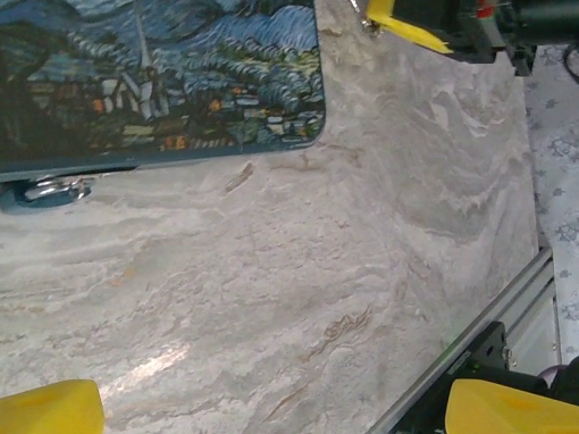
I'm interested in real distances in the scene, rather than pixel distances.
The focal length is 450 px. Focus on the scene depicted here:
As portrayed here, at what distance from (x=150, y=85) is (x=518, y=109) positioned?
531mm

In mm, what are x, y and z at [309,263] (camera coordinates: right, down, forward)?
(12, 28, 272)

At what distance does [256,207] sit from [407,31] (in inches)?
6.08

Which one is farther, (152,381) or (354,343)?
(354,343)

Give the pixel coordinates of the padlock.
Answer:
(44, 191)

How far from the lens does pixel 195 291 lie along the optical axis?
8.39 inches

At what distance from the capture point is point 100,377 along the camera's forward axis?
0.178 metres

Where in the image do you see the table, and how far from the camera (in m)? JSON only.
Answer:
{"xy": [274, 249], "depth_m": 0.251}

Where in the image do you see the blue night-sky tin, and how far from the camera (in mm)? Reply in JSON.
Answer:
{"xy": [127, 66], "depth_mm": 113}

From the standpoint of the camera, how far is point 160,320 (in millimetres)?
199

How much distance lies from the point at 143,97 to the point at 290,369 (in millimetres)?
190

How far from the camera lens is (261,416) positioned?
0.790 feet

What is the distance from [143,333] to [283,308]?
0.287ft

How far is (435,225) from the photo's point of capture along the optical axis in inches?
15.33

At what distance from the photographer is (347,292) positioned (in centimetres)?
29.9

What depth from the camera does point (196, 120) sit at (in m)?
0.127

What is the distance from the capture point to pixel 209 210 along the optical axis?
0.220 metres

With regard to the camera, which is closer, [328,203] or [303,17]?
[303,17]

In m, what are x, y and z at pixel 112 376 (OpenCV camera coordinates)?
(-0.075, 0.068, 0.182)

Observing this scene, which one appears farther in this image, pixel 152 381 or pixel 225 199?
pixel 225 199
